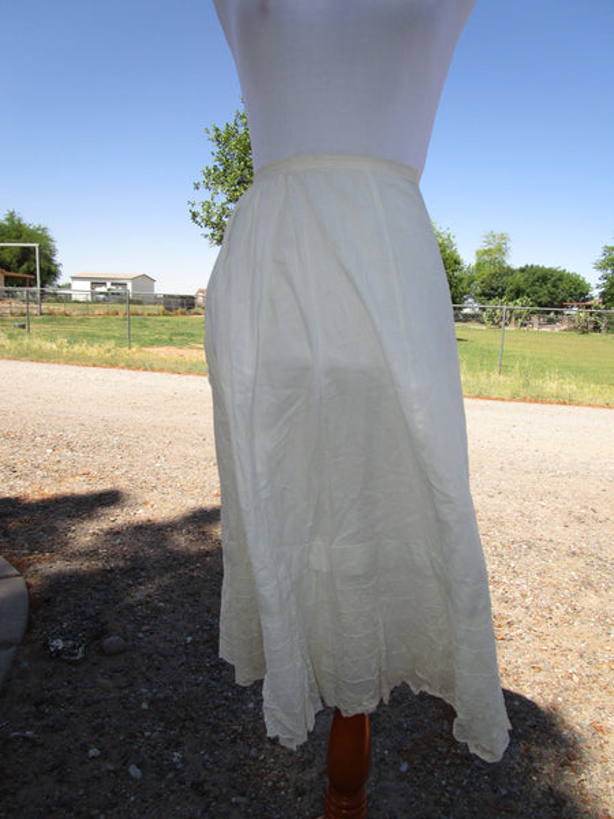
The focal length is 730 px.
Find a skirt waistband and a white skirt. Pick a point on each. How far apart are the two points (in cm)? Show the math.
Skirt waistband: pixel (339, 165), depth ≈ 111.8 cm
White skirt: pixel (345, 455), depth ≈ 112.4 cm
Offset in the image plane ≈ 44.2 cm
Depth offset = 112.4 − 111.8 = 0.6 cm
Distance = √(offset in the image plane² + depth offset²) = √(44.2² + 0.6²) = 44.2 cm
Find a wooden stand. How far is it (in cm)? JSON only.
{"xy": [348, 767], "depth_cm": 126.0}
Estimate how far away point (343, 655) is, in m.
1.17
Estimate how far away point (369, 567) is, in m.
1.15
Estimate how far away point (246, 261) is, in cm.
113.8
